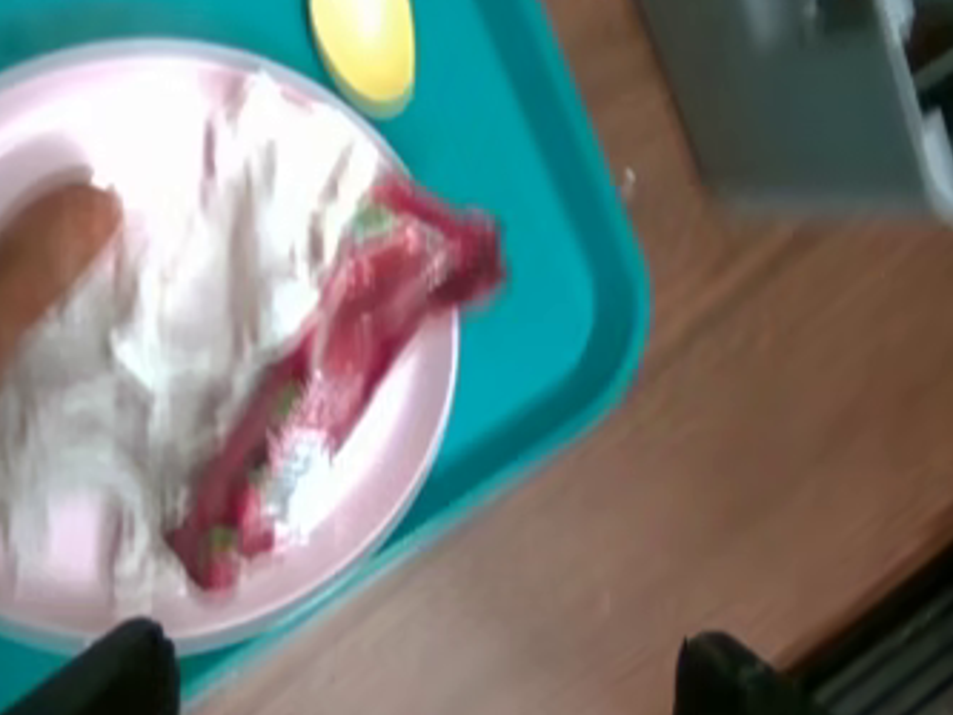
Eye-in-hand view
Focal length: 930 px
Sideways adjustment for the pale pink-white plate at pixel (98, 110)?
Left by 9.4 centimeters
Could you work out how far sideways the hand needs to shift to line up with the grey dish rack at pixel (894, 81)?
Right by 13.4 centimeters
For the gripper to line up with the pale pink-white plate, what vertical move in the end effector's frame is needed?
Up by 1.4 centimeters
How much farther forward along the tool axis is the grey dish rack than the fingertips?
Approximately 20.0 centimeters
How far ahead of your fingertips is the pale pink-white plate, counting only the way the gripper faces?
Approximately 19.5 centimeters
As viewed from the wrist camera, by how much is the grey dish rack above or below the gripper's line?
Up by 2.1 centimeters
